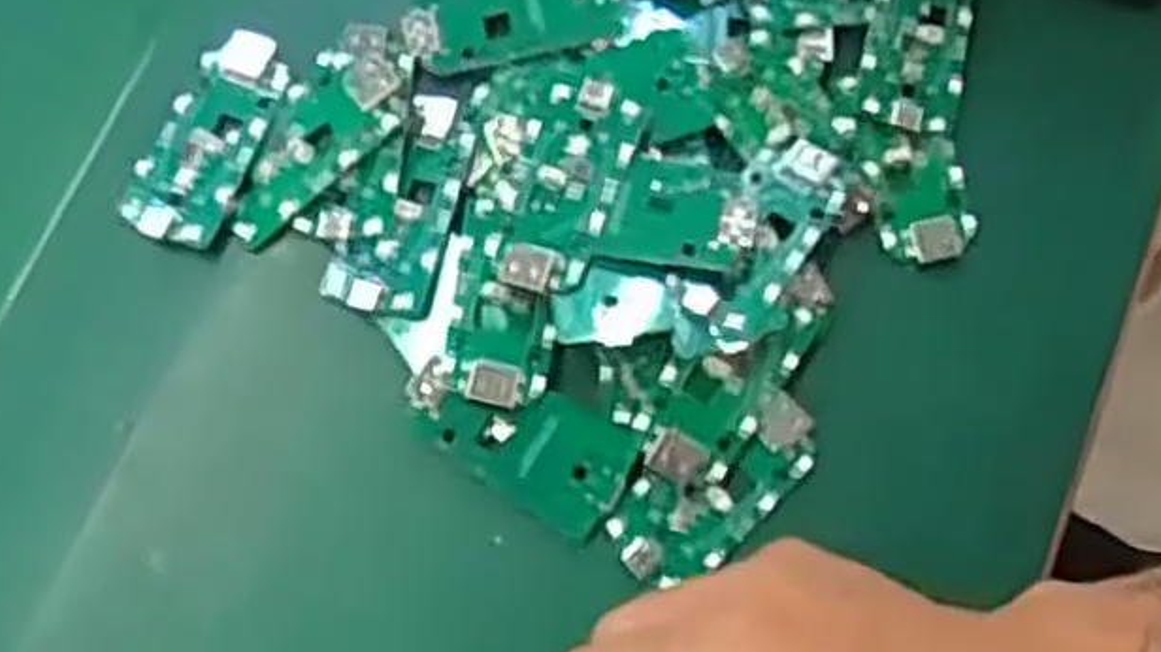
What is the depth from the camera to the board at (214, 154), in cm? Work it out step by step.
Edges: (252, 31), (160, 244)
Actual size parallel to the image plane ≈ 6.7 cm
Apparent size = sqrt((252 - 160)^2 + (244 - 31)^2) = 232 px
Focal length ≈ 1370 px
Distance from the camera = focal length * actual size / apparent size = 1370 * 6.7 / 232 = 39.6 cm
